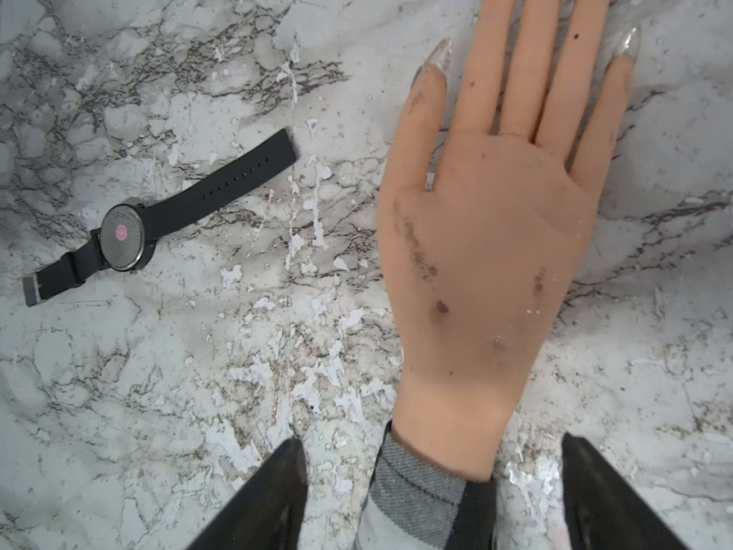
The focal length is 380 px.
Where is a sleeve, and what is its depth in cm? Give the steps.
Position in the image: (417, 514)
Edge pixels: (364, 503), (496, 503)
Size in the image = 496 - 364 = 132 px
Real size ≈ 5.1 cm
Distance = focal length * real size / size in the image = 380 * 5.1 / 132 = 14.7 cm
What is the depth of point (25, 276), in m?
0.28
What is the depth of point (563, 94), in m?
0.15
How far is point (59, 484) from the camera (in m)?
0.26
